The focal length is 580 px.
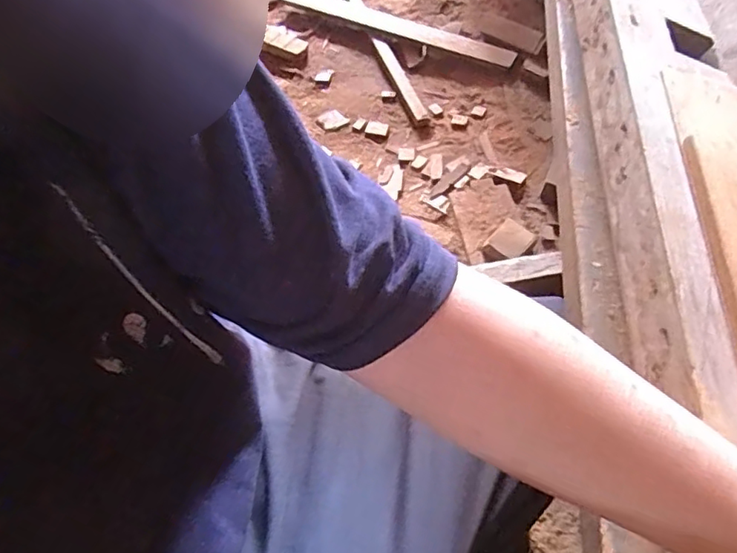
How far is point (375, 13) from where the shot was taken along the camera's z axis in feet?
3.709

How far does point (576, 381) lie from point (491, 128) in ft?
2.394

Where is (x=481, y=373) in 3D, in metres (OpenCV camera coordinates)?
(0.052, 0.045, 0.272)

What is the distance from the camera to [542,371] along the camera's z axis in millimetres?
267

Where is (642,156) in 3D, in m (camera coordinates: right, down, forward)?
(0.224, -0.098, 0.470)

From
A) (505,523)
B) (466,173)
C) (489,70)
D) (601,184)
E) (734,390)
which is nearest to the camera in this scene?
(734,390)

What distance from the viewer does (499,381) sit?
270 millimetres

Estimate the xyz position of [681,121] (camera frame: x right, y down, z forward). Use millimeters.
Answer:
(271, -134, 495)

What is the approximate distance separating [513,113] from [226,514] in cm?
76.5

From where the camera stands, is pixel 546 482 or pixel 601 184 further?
pixel 601 184

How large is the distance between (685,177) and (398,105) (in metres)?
0.622

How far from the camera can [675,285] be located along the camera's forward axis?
1.321 ft

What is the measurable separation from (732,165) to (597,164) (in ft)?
0.340

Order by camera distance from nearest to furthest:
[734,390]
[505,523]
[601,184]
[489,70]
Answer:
[734,390]
[601,184]
[505,523]
[489,70]

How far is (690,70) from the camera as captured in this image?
0.545 m

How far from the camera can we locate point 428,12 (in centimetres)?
110.2

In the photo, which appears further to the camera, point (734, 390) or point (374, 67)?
point (374, 67)

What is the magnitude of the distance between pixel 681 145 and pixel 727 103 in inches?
3.99

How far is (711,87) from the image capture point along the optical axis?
1.774ft

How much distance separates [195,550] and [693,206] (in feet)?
1.410

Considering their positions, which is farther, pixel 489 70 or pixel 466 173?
pixel 489 70

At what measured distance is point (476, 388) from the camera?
273 mm

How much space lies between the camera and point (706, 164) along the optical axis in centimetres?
46.9
